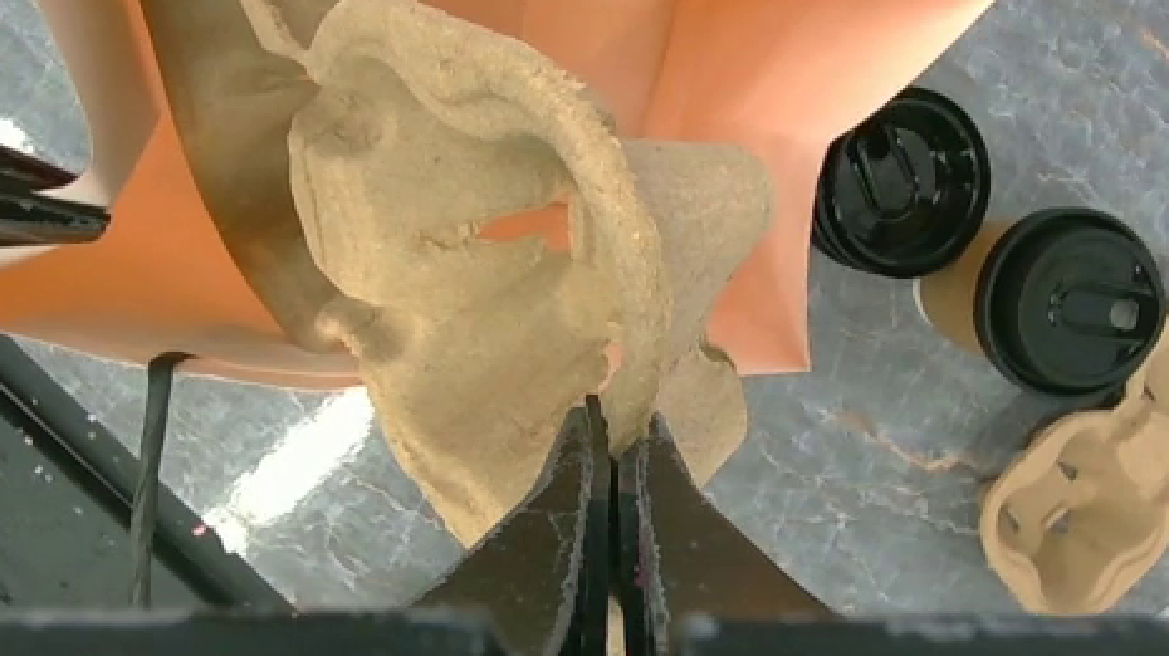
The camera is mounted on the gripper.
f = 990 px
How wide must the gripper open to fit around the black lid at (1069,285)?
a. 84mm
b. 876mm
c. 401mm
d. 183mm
a
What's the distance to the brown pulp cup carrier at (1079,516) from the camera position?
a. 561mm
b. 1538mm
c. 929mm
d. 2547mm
a
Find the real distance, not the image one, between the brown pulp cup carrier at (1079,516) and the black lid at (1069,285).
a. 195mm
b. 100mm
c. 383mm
a
